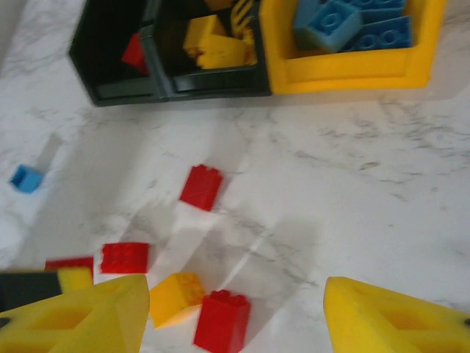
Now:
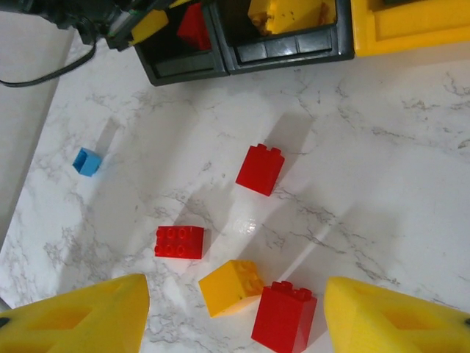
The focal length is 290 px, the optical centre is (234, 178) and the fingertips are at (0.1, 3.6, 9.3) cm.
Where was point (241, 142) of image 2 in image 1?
[184, 162]
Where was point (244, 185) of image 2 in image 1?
[187, 202]
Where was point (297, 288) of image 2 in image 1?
[234, 295]
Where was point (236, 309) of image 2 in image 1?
[178, 319]
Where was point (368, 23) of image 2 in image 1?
[281, 68]
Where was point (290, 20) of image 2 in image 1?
[219, 57]
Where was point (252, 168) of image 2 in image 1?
[195, 186]
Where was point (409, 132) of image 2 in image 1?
[324, 155]
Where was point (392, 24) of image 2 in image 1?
[300, 71]
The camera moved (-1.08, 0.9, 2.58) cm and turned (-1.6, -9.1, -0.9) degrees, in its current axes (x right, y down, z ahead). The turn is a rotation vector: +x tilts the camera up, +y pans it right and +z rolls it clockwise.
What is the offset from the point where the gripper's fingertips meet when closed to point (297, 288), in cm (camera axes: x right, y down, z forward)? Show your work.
Same point in image 1: (234, 295)
Lens distortion: small
Corrected for the turn = (234, 295) rotated by (1.6, 9.1, 0.9) degrees = (278, 287)
Parallax in x = 278 - 297 = -19 px
Pixels from centre = 278 - 234 = 44 px
Depth = (focal length * move right - pixels from centre * move ahead) / parallax = (290 * (-1.08) - 44 * 2.58) / (-19) = (-313.2 - 113.52) / (-19) = -426.72 / (-19) = 22.5 cm
Right of the camera = (x - centre x) * depth / focal length = (297 - 234) * 22.5 / 290 = 4.9 cm
Down from the camera = (y - centre y) * depth / focal length = (288 - 178) * 22.5 / 290 = 8.5 cm
Offset = (right, down, depth) - fingertips = (4.9, 8.5, 22.5) - (0.1, 3.6, 9.3) = (4.8, 4.9, 13.2) cm
If I closed now, would that point be between the fingertips? no
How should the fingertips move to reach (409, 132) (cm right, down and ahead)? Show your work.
Same point in image 1: (324, 155)
Lens distortion: small
Corrected for the turn = (324, 155) rotated by (1.6, 9.1, 0.9) degrees = (378, 147)
Parallax in x = 378 - 409 = -31 px
Pixels from centre = 378 - 234 = 144 px
Depth = (focal length * move right - pixels from centre * move ahead) / parallax = (290 * (-1.08) - 144 * 2.58) / (-31) = (-313.2 - 371.52) / (-31) = -684.72 / (-31) = 22.1 cm
Right of the camera ~ 13.5 cm
Down from the camera ~ -3.6 cm
Offset = (right, down, depth) - fingertips = (13.5, -3.6, 22.1) - (0.1, 3.6, 9.3) = (13.4, -7.2, 12.8) cm
If I closed now, would that point be between the fingertips? no
